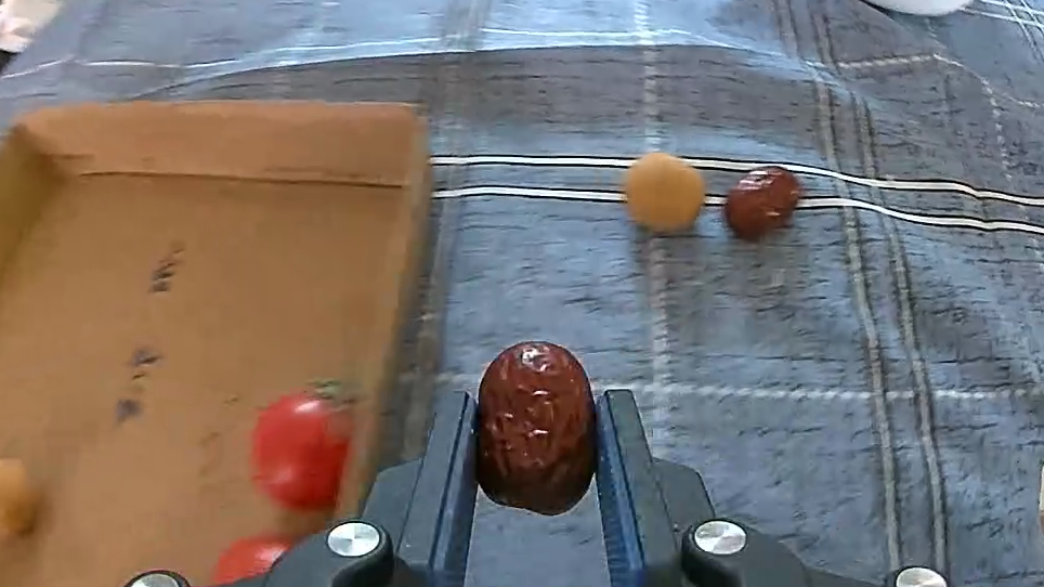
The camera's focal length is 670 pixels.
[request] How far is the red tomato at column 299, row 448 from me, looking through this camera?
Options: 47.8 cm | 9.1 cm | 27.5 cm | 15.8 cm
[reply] 15.8 cm
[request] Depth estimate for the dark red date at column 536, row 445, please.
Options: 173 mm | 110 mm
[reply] 110 mm
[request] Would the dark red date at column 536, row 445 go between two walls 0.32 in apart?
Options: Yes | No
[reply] No
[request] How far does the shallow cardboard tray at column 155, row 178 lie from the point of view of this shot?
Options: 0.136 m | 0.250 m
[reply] 0.250 m
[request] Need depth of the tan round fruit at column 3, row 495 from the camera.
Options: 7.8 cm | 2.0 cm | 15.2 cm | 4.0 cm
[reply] 15.2 cm
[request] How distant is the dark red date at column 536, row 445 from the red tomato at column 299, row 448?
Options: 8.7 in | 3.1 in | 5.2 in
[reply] 3.1 in
